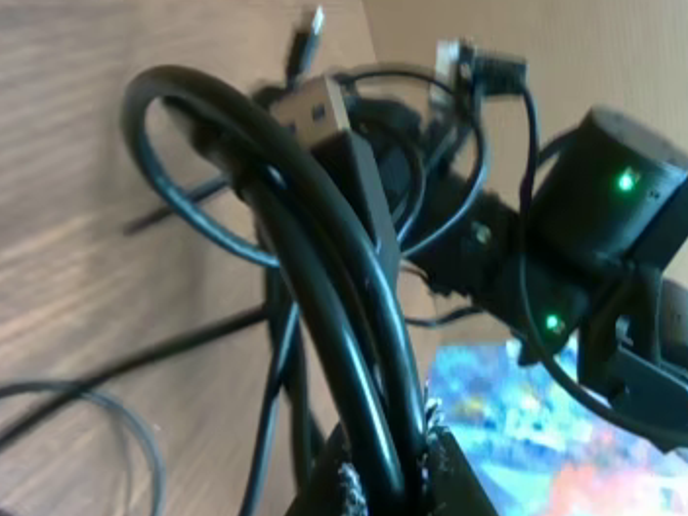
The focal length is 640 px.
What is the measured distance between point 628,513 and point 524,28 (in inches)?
31.90

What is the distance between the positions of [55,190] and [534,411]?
881 millimetres

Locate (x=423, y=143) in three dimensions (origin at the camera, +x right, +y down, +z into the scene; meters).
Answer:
(0.040, -0.058, 0.316)

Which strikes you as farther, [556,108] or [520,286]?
[556,108]

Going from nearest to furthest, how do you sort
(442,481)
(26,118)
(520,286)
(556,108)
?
(442,481) → (520,286) → (26,118) → (556,108)

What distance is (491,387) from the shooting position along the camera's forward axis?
105.6cm

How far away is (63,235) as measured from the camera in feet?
1.21

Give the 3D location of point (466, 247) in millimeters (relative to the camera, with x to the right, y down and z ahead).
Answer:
(63, -6, 322)

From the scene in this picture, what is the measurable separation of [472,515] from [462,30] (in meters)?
0.86

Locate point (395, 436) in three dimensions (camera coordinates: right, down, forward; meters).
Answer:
(0.007, 0.023, 0.083)

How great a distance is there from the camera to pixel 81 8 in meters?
0.40

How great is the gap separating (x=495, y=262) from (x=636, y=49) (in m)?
0.61

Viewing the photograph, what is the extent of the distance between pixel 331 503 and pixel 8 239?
318mm

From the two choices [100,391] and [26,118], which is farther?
[100,391]

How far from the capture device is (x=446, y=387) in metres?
1.09

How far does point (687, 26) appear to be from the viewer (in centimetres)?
74.6

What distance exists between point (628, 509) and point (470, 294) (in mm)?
918

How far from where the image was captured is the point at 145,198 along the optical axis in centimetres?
43.2

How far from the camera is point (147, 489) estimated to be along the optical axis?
0.41 metres

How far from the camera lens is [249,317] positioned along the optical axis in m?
0.52

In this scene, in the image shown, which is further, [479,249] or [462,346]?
[462,346]

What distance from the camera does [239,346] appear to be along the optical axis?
51.3 centimetres

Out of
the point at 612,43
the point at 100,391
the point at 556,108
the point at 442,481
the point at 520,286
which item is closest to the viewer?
the point at 442,481
